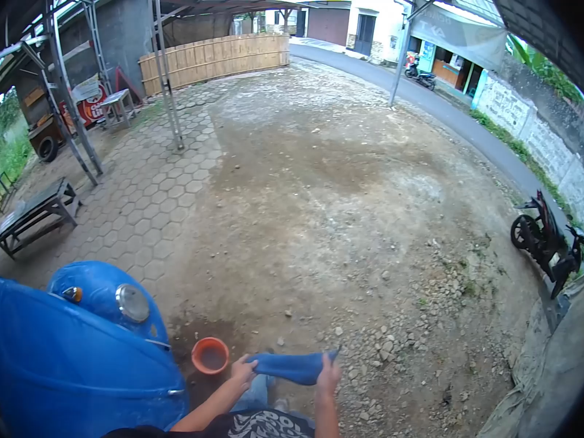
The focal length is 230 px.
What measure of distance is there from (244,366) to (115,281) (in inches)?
37.66

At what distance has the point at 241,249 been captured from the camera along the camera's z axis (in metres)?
1.82

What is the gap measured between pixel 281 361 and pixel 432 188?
281.1 cm

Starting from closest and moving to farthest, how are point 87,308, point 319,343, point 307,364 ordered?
point 307,364, point 87,308, point 319,343

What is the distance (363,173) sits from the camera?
8.171ft

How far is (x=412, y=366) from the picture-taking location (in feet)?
3.96

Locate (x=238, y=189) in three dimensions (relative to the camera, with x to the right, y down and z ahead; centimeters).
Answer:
(-54.4, -30.5, 225.5)

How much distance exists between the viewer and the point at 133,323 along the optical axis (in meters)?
0.86

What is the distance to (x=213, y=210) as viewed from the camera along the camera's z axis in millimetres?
2043

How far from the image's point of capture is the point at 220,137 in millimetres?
2759

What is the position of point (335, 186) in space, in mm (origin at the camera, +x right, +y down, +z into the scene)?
(454, -339, 2320)

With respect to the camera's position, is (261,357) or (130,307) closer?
(261,357)

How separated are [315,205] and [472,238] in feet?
6.28

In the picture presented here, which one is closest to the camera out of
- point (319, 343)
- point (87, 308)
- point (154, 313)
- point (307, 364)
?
point (307, 364)

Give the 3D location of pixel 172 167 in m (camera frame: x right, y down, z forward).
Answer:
(-1.400, -0.618, 2.332)

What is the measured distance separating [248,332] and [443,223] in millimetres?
2269

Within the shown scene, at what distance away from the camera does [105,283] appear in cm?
84.9

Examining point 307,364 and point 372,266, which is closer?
point 307,364

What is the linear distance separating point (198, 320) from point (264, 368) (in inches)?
43.38

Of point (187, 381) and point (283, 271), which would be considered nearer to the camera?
point (187, 381)

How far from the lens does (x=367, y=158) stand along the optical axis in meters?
2.73

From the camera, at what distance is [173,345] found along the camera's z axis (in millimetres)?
1270

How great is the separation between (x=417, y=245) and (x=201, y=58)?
5.00m
